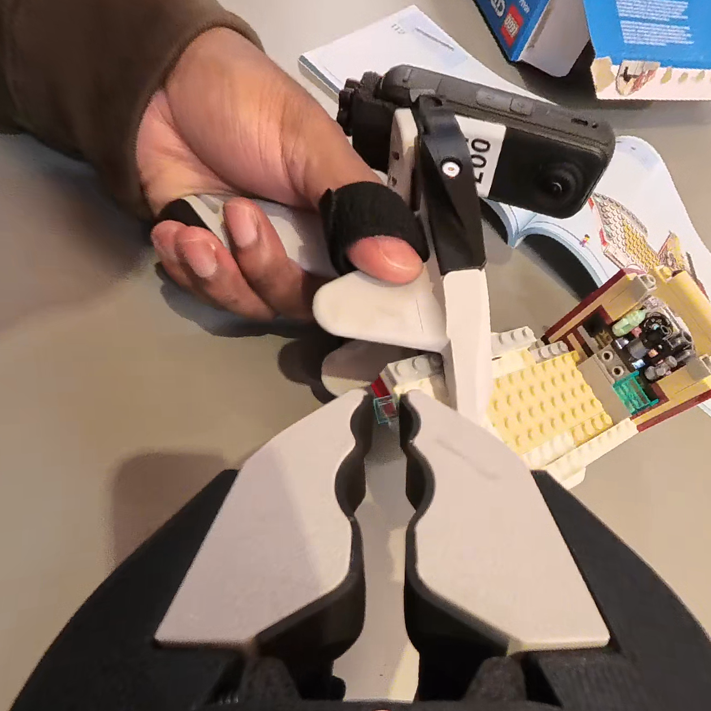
I'm trying to tell which is farther from the camera, pixel (130, 540) or pixel (287, 551).
Answer:
Pixel (130, 540).
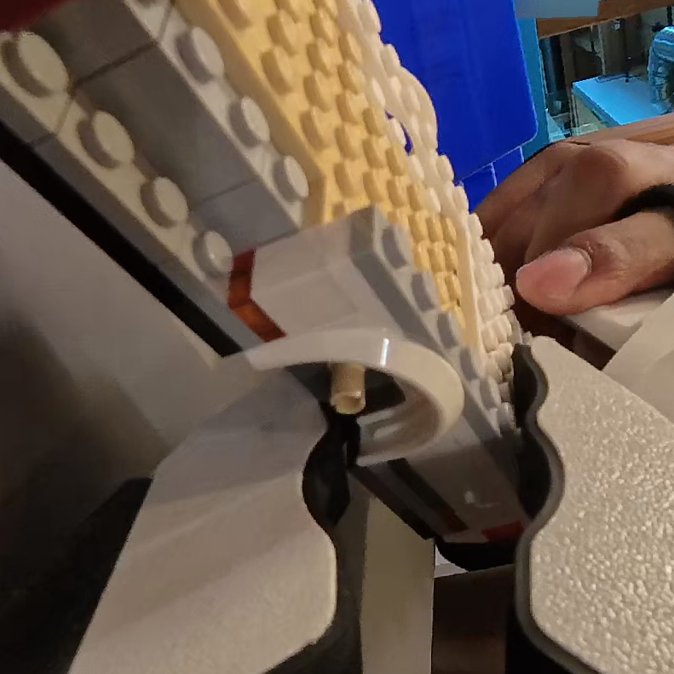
I'm trying to tell which is farther from the camera, pixel (317, 477) or pixel (134, 177).
Answer:
Pixel (317, 477).
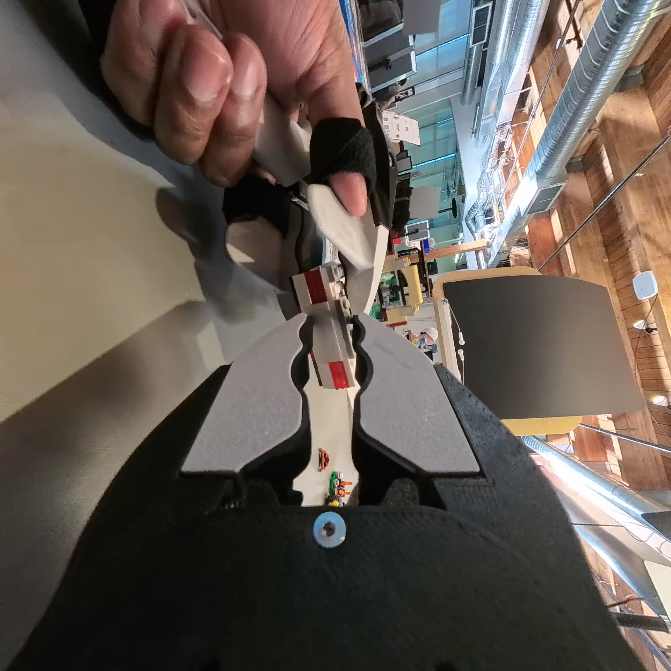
I'm trying to tell which is farther from the camera, pixel (356, 299) or pixel (548, 21).
Answer:
Pixel (548, 21).
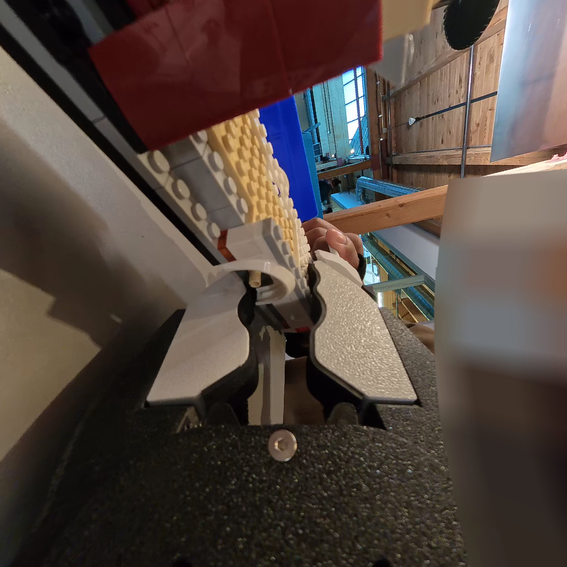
I'm trying to tell which is farther from the camera, pixel (302, 429) or pixel (355, 254).
Answer:
Pixel (355, 254).
